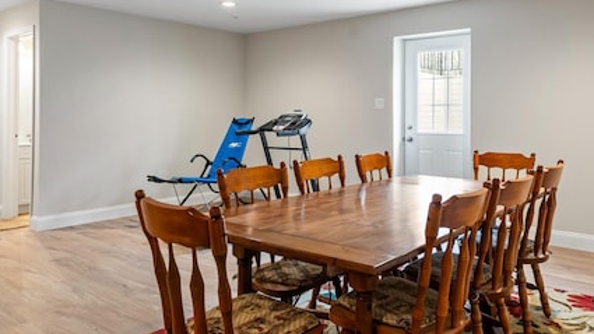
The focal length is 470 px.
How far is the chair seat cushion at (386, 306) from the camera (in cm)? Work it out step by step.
Edges: (345, 293), (433, 323)
True size ≈ 35.1 cm
Size in pixels = √((433 - 345)² + (323 - 293)²) = 93 px
Distance = focal length · true size / size in pixels = 470 · 35.1 / 93 = 177.4 cm
